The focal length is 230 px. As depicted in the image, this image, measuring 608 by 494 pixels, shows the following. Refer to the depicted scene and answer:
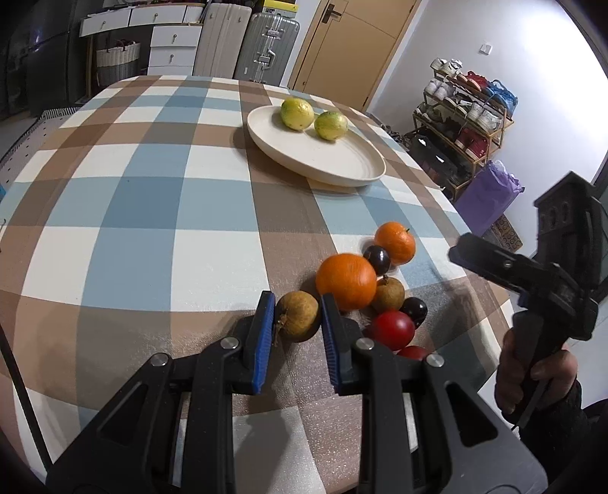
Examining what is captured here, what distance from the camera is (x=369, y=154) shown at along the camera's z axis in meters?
0.337

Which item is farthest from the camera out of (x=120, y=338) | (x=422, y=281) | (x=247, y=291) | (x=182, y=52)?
(x=182, y=52)

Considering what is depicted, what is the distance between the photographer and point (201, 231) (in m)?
0.167

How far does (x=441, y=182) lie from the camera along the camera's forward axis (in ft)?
3.017

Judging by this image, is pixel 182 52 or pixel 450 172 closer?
pixel 450 172

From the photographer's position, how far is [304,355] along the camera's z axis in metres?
0.132

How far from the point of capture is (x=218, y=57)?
1196 mm

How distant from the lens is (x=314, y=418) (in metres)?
0.106

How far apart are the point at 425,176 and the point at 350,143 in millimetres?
203

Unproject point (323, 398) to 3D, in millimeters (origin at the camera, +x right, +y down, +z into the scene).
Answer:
(16, 96, 116)

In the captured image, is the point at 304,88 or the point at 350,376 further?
the point at 304,88

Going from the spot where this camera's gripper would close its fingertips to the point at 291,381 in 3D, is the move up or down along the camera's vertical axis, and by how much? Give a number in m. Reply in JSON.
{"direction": "down", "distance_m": 0.049}

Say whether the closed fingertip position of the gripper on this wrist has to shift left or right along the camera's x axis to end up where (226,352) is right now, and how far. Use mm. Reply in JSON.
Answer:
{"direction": "left", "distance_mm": 25}

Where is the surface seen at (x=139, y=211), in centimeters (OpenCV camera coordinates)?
(-12.8, -2.2, 15.7)

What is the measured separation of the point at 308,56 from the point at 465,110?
151.3cm

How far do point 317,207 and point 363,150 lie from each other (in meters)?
0.181

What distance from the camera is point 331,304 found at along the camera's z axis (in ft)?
0.363

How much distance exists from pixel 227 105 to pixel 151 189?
254mm

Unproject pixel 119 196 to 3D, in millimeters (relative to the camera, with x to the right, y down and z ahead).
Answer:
(-155, -36, 158)

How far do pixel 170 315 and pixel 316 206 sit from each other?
165 millimetres

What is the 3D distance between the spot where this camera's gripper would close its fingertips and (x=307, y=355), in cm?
3.9

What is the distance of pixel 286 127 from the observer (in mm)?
330

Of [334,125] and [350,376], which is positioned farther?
[334,125]

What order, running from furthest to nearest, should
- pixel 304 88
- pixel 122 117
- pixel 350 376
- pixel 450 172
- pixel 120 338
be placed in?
pixel 304 88 > pixel 450 172 > pixel 122 117 > pixel 120 338 > pixel 350 376

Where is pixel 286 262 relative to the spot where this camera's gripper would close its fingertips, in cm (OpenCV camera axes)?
(-0.8, -1.7, 4.5)

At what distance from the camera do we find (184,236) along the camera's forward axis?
0.521 feet

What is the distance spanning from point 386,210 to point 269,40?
1628 mm
